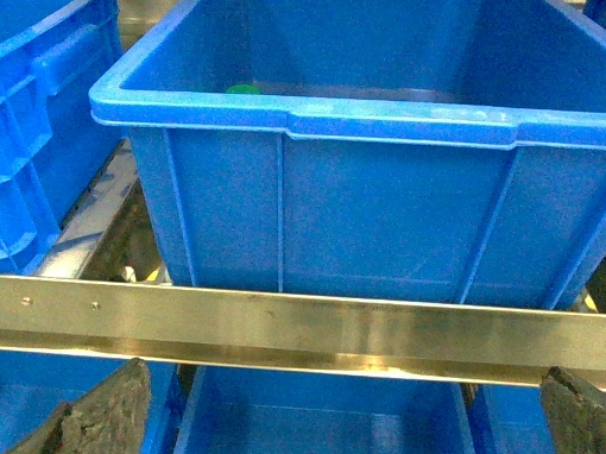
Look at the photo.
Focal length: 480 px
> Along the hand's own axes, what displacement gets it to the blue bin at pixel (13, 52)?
The arm brings its fingertips to the blue bin at pixel (13, 52) by translating the gripper 21.7 centimeters left, 3.7 centimeters up and 30.4 centimeters forward.
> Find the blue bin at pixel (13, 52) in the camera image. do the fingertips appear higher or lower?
The fingertips are lower in the camera image.
